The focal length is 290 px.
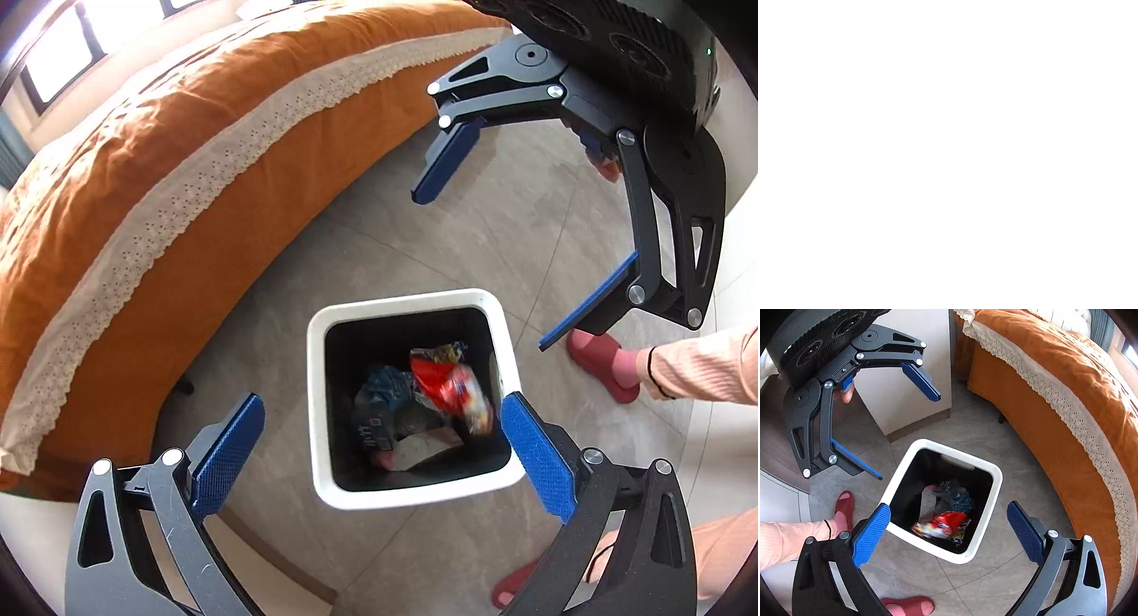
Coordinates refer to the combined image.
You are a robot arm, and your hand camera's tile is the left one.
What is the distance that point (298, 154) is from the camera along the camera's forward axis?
43.3 centimetres

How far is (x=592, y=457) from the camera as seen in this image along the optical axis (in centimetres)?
6.2

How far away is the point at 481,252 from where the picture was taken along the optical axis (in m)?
0.672

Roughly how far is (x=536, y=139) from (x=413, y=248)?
2.633 feet

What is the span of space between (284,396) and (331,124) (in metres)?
0.543

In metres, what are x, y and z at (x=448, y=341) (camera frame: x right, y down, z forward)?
(0.098, 0.035, 0.408)

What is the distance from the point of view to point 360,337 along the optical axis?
1.181ft

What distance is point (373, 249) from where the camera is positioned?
697mm

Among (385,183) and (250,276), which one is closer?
(250,276)

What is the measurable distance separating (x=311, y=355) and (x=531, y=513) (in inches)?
20.98

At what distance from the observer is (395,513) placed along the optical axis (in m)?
0.457

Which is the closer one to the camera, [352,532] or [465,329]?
[465,329]

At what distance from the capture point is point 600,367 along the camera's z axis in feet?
1.615

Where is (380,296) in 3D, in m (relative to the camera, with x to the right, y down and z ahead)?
(0.003, -0.047, 0.645)

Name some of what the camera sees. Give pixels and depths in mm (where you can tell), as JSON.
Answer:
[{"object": "red snack wrapper", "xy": [448, 381]}, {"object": "white bin", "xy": [412, 303], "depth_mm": 303}, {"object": "tiled floor", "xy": [498, 227], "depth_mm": 700}, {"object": "bed", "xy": [190, 157], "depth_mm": 268}, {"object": "bluish crumpled bag", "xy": [384, 392], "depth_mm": 429}]

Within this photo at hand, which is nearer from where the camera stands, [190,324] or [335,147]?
[190,324]

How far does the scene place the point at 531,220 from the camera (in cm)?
70.6

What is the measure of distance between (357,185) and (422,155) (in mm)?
252
